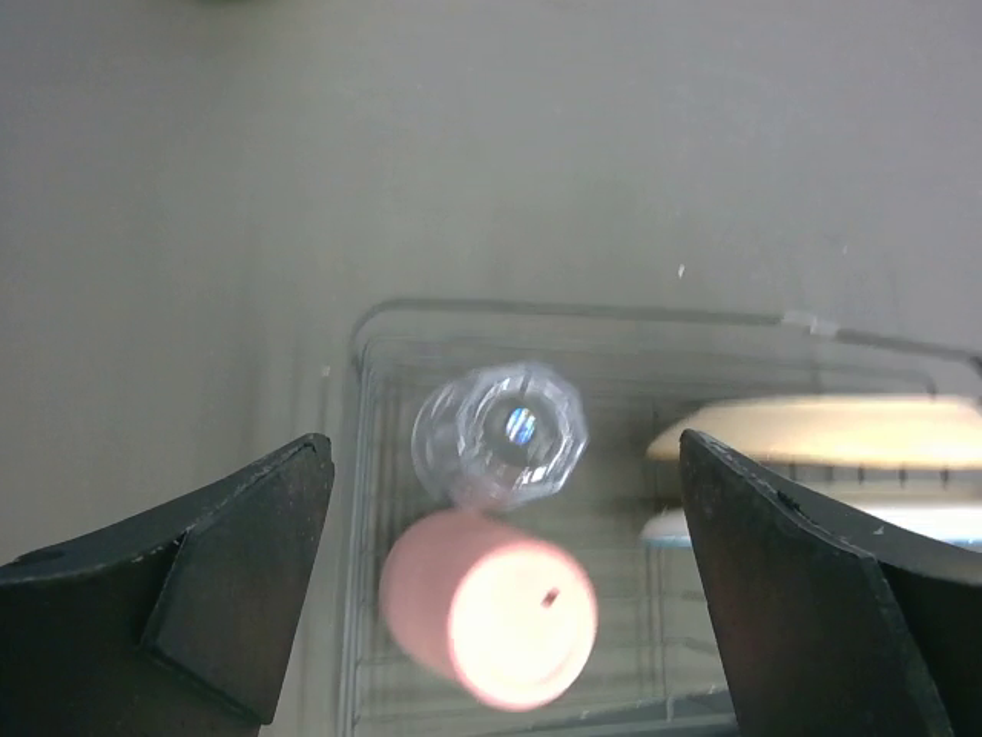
Q1. Where is the tan plate @ [892, 430] left-right relative to the gripper fingers, and how far?
A1. Close to 0.163 m to the right.

Q2. Is the tool tip left of the dish rack @ [646, 367]? Reply YES or NO.
A2. YES

Q3. How much distance separates the camera from the tan plate @ [892, 430]?
A3. The camera is 0.248 m from the tan plate @ [892, 430].

Q4. What is the remaining forward travel for the fingers to reach the dish rack @ [646, 367]?
A4. 0.202 m along the approach axis.

